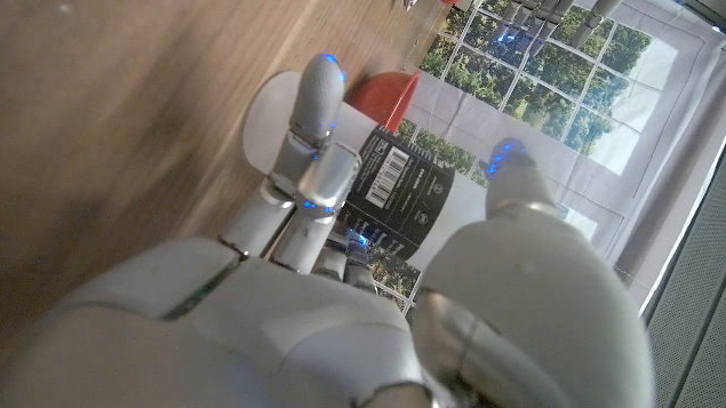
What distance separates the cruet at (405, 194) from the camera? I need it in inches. 4.8 in.
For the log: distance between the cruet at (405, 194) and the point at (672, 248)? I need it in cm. Estimated: 104.2 cm.
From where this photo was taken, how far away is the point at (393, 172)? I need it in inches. Estimated at 4.8 in.
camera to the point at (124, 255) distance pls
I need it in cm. Depth: 11.3 cm.
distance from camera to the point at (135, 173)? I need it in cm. The depth is 9.9 cm.
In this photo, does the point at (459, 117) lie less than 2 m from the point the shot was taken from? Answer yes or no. yes
